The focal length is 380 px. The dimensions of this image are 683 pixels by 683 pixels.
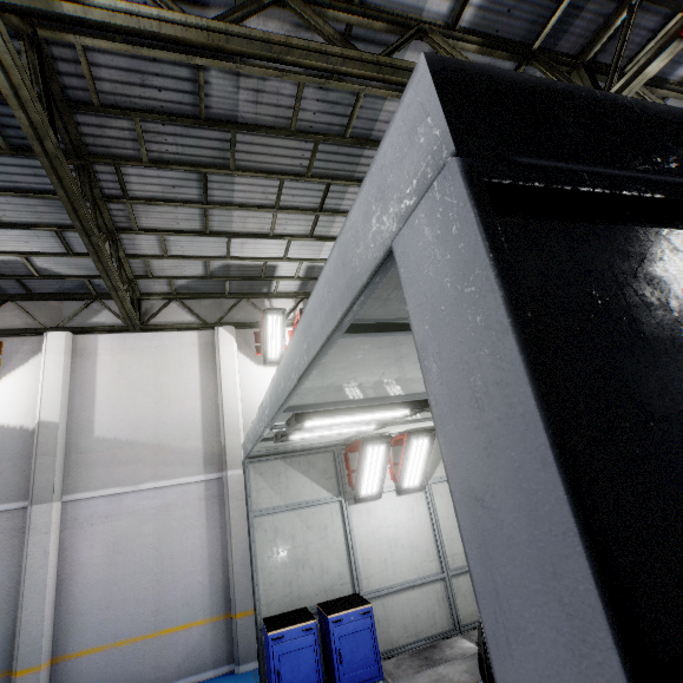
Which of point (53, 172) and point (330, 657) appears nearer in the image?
point (53, 172)

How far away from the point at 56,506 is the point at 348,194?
9207 mm

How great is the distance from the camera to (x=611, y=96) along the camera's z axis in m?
1.16

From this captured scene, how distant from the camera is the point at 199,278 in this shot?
10.1 metres

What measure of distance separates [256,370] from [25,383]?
17.7ft

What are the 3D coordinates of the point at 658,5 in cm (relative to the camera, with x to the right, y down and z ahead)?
(447, -474, 554)

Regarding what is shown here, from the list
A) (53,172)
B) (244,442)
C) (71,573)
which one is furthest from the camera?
(71,573)

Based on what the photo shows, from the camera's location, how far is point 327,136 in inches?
260

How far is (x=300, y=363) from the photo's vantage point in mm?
2383

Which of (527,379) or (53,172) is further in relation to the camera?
(53,172)

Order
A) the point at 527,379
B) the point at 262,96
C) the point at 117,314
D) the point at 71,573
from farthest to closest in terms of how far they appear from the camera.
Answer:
the point at 117,314 → the point at 71,573 → the point at 262,96 → the point at 527,379

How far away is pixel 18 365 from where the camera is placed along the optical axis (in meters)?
8.87

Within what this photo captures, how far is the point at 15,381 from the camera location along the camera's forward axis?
8.73 m

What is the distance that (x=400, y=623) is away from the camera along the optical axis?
7386 millimetres

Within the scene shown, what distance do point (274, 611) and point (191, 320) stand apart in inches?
290

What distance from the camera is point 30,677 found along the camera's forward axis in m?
6.83

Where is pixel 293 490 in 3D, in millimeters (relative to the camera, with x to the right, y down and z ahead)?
(-1010, 3079, 7717)

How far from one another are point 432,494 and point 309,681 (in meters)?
4.20

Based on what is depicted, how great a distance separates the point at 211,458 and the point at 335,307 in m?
8.90

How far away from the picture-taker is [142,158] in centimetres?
645

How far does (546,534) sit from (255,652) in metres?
10.0

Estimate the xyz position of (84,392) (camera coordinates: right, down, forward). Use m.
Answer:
(-6.30, 1.24, 9.07)

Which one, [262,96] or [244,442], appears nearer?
[262,96]
